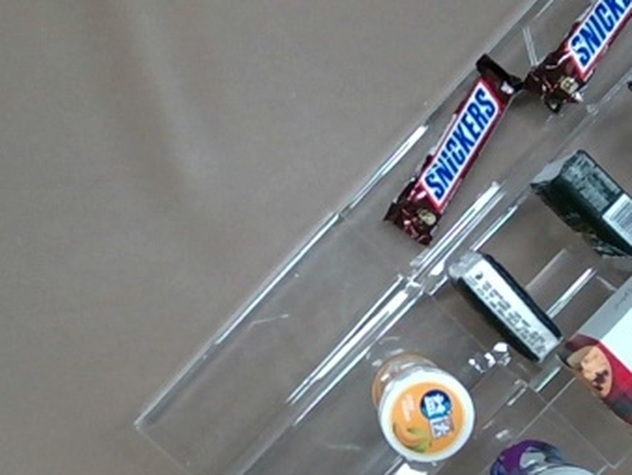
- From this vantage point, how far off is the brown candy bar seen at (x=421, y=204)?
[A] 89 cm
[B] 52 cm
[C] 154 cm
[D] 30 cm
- [B] 52 cm
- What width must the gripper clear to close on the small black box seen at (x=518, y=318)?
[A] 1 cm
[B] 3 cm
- [B] 3 cm
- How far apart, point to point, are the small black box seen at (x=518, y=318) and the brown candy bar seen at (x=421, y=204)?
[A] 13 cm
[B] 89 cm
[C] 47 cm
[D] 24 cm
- [A] 13 cm
